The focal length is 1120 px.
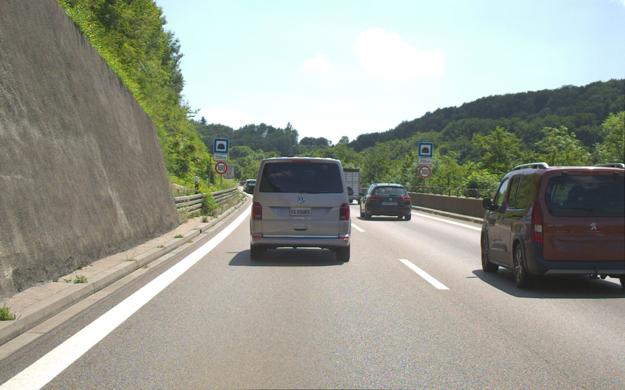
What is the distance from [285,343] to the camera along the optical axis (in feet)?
33.8

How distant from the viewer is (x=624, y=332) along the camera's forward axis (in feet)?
37.9

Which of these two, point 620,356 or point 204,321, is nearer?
point 620,356

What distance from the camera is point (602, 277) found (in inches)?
581

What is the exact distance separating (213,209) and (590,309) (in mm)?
28955

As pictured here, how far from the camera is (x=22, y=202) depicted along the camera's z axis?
45.9 ft

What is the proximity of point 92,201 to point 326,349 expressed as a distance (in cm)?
953

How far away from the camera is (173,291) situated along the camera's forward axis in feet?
48.8

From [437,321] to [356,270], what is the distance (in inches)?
278

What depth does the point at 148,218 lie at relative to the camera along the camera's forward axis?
952 inches

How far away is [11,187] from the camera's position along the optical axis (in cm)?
1366

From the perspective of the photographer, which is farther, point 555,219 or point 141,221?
point 141,221

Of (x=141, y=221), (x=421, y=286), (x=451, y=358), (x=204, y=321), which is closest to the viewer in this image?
(x=451, y=358)

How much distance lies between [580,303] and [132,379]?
7603 millimetres

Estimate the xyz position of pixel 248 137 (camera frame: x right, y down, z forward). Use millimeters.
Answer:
(-3557, -3054, 63907)

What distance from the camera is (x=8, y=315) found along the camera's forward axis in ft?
35.2

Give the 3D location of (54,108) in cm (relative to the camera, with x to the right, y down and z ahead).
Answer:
(-397, -127, 1728)

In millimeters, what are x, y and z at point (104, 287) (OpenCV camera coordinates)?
(-2724, 1273, 14794)

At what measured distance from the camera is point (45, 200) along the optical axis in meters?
15.1

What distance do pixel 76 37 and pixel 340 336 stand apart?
12020 millimetres

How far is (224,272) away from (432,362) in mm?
8925

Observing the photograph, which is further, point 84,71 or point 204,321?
point 84,71

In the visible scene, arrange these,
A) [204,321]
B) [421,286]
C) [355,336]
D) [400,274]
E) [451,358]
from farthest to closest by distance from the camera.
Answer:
[400,274], [421,286], [204,321], [355,336], [451,358]
